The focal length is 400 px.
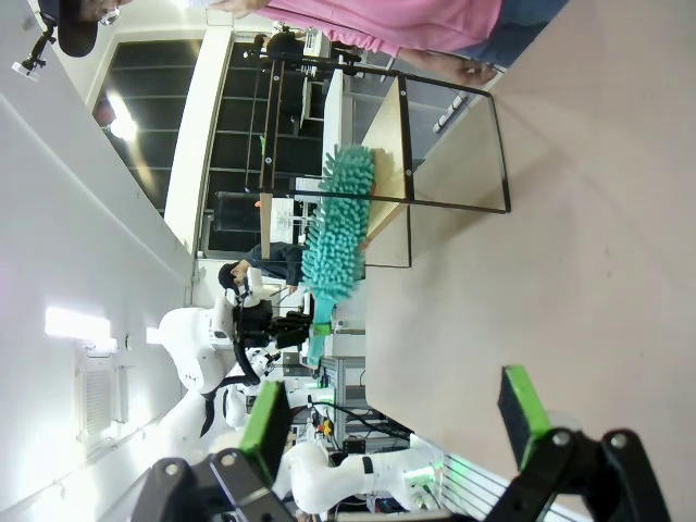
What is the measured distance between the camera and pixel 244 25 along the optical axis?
5.418 metres

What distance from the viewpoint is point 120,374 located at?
3117 mm

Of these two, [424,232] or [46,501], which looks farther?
[46,501]

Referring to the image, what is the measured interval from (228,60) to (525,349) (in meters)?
6.765

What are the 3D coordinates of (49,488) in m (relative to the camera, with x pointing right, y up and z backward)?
(-1.825, -1.348, -1.712)

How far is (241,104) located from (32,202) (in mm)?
4611

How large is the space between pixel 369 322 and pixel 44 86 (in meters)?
2.298

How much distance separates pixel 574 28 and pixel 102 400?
3515 mm

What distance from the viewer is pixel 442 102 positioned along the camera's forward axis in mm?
2125

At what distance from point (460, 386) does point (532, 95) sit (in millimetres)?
470

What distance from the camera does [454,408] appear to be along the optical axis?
641 millimetres

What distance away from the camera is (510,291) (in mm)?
516

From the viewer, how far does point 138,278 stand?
3684mm

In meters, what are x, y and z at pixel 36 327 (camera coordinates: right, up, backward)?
(-1.841, -0.329, -1.879)

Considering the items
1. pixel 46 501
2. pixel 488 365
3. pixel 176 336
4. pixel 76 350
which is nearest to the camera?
pixel 488 365

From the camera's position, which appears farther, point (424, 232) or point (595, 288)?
point (424, 232)

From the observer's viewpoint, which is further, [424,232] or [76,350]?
[76,350]

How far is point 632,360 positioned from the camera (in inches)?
11.71

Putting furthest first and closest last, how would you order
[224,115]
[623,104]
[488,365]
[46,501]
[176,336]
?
[224,115]
[46,501]
[176,336]
[488,365]
[623,104]

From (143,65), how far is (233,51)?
62.38 inches

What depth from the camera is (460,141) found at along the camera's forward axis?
67.0 centimetres

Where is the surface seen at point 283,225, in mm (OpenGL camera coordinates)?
(-766, 630, -5175)

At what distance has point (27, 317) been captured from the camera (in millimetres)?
1791
